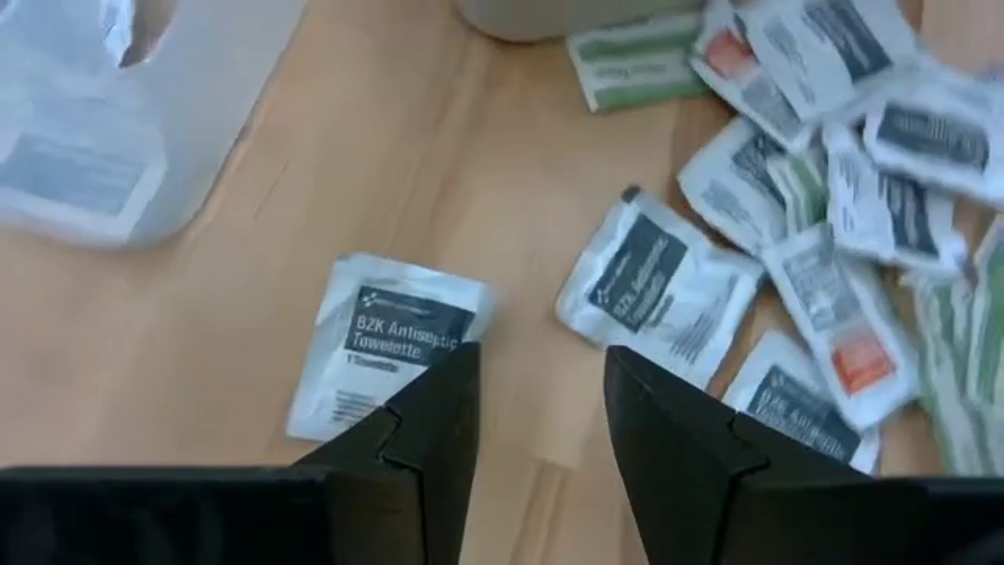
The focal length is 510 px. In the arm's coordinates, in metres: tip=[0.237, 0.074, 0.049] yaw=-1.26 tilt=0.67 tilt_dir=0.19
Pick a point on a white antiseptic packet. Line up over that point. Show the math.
White antiseptic packet: at (377, 339)
Going straight down, the gripper lands at: (524, 401)
Error right in the image ≈ -0.046 m
Error up in the image ≈ 0.018 m
Image right, in the arm's axes = (cos(yaw), sin(yaw)) = (cos(-1.26), sin(-1.26)) = (0.306, -0.952)
Image up, in the arm's axes = (-sin(yaw), cos(yaw)) = (0.952, 0.306)
Move = error right × image right + error up × image up = -0.046 × (0.306, -0.952) + 0.018 × (0.952, 0.306) = (0.003, 0.049) m
New position = tip + move = (0.237, 0.074) + (0.003, 0.049) = (0.240, 0.123) m
Distance to move = √(0.003² + 0.049²) = 0.049 m
Lined up before the move (within 0.02 m)? 0.049 ≥ 0.02, so no
